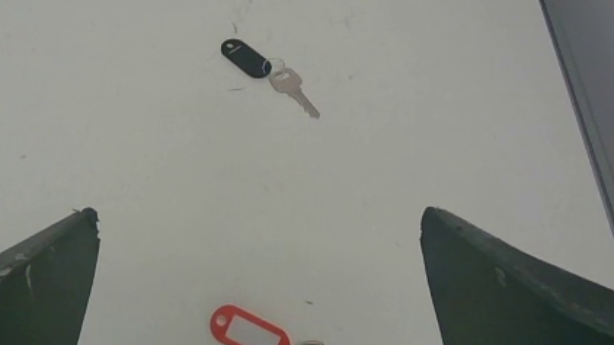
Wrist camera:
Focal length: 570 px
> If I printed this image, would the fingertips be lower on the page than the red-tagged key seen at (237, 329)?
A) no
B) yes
A
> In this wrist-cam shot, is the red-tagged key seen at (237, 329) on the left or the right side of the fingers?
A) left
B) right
A
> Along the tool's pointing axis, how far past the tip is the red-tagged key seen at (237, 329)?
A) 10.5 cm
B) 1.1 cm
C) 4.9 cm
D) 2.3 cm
C
